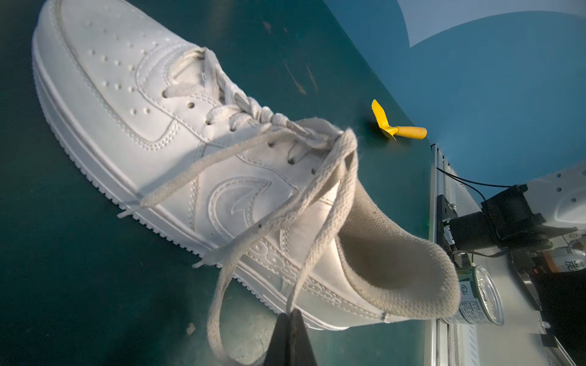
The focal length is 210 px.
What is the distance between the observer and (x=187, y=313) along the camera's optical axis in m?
0.14

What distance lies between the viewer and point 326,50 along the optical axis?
15.55 inches

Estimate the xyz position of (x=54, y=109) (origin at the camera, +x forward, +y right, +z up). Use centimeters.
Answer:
(11.5, -13.2, 4.5)

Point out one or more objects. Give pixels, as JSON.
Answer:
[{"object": "white lace", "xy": [337, 218]}]

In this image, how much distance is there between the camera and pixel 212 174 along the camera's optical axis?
0.12m

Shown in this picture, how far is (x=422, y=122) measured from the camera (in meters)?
0.58

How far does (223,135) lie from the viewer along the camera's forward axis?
124 mm

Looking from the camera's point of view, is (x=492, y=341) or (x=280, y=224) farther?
(x=492, y=341)

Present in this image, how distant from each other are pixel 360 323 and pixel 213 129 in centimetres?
14.0

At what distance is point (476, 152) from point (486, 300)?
1.510 ft

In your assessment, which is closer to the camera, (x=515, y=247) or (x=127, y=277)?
(x=127, y=277)

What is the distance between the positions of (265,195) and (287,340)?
65 mm

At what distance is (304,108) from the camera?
288 millimetres

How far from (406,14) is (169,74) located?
1.817 ft

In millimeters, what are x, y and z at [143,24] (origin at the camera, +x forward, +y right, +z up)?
(127, -90, 99)

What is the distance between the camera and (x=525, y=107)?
1.556 ft

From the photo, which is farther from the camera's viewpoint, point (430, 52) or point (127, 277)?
point (430, 52)

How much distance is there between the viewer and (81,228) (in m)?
0.12
